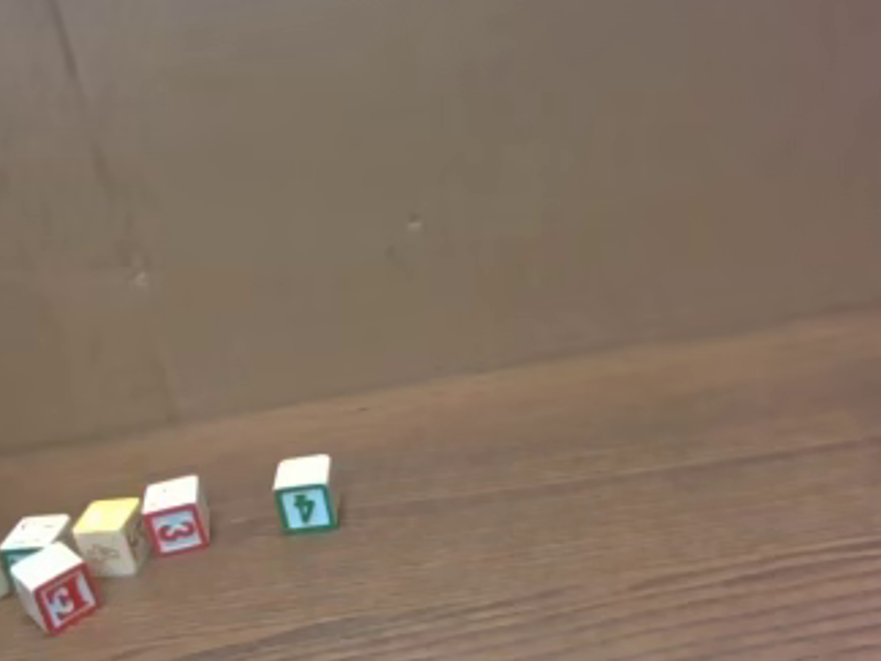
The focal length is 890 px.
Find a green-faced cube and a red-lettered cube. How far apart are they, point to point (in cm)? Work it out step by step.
Green-faced cube: pixel (305, 504), depth ≈ 47.7 cm
Red-lettered cube: pixel (53, 580), depth ≈ 43.8 cm
Gap across the image ≈ 12.9 cm
Depth gap = 47.7 − 43.8 = 3.9 cm
Straight-line distance = √(gap across the image² + depth gap²) = √(12.9² + 3.9²) = 13.5 cm
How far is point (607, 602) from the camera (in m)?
0.384
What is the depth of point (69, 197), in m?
0.586
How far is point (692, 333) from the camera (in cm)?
61.6
